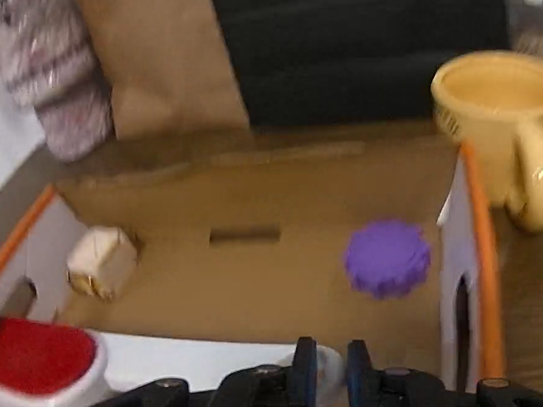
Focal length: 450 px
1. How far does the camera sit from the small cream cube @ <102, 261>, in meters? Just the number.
0.308
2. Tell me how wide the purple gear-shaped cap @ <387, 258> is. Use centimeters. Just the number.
5.3
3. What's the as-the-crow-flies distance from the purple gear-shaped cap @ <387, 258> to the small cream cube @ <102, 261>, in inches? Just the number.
8.2
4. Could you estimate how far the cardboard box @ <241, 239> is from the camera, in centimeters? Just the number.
33.5
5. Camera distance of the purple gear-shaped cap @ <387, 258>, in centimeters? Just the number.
27.1
